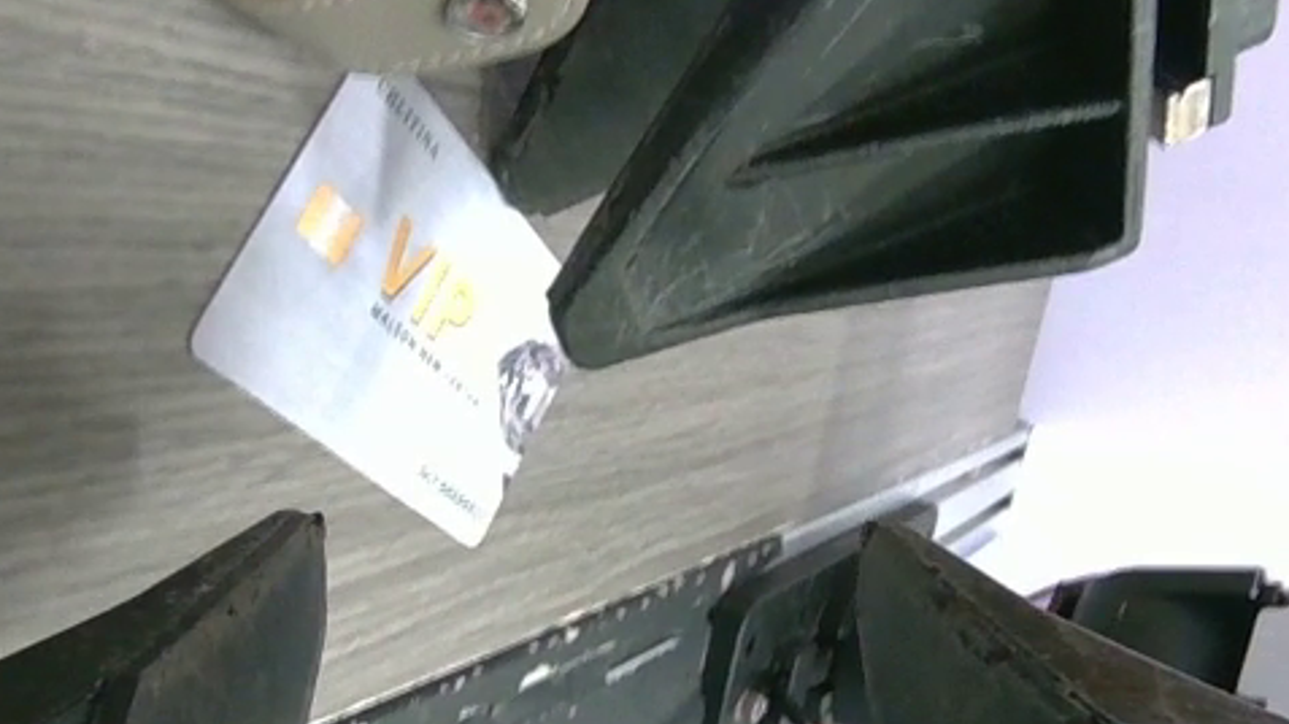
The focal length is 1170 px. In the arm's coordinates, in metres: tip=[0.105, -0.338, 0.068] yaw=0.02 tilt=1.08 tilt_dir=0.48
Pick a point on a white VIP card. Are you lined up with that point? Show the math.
White VIP card: pixel (374, 322)
Where the gripper would land if lowered vertically: (280, 445)
Gap right in the image ~ 0.021 m
Gap up in the image ~ 0.013 m
Image right, in the arm's axes = (cos(yaw), sin(yaw)) = (cos(0.02), sin(0.02)) = (1.000, 0.020)
Image up, in the arm's axes = (-sin(yaw), cos(yaw)) = (-0.020, 1.000)
Move = gap right * image right + gap up * image up = 0.021 * (1.000, 0.020) + 0.013 * (-0.020, 1.000) = (0.021, 0.013) m
Target = tip + move = (0.105, -0.338) + (0.021, 0.013) = (0.126, -0.325) m
Distance to move = sqrt(0.021**2 + 0.013**2) = 0.025 m
Lined up (within 0.02 m)? 0.025 >= 0.02, so no
